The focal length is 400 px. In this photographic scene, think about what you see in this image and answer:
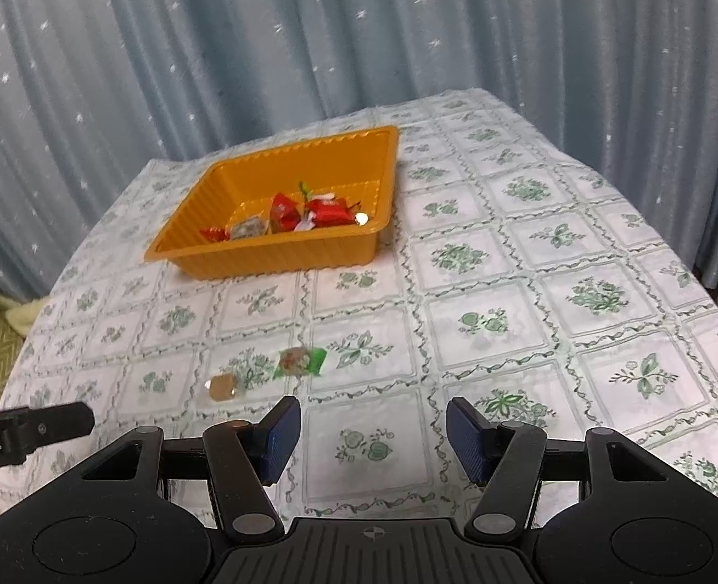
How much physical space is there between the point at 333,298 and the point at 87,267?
18.93 inches

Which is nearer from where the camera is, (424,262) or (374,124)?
(424,262)

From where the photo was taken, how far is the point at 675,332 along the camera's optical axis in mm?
246

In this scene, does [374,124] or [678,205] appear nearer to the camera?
[374,124]

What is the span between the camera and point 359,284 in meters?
0.386

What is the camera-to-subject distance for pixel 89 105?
74.6 centimetres

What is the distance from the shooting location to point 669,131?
87.1cm

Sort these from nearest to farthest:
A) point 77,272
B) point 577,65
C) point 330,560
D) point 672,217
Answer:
point 330,560, point 77,272, point 577,65, point 672,217

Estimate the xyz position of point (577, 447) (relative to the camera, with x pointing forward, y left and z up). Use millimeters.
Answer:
(78, -49, -35)

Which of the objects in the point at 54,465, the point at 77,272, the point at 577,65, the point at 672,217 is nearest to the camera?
the point at 54,465

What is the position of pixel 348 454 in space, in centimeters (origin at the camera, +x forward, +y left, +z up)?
(25.7, 0.7, -10.7)

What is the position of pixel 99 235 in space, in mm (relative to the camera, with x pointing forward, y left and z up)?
(666, 496, 112)

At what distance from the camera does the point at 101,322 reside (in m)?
0.456

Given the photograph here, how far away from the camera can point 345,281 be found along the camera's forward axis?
1.289ft

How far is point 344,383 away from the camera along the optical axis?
0.304 metres

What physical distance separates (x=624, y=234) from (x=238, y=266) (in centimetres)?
39.6

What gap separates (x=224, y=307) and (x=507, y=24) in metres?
0.836

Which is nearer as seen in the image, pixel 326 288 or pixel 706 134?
pixel 326 288

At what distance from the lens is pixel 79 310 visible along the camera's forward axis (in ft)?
1.619

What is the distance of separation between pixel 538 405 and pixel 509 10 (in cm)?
86.8

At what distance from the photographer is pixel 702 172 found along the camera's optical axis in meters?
0.870

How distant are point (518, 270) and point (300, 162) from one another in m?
0.317

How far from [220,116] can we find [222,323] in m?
0.654
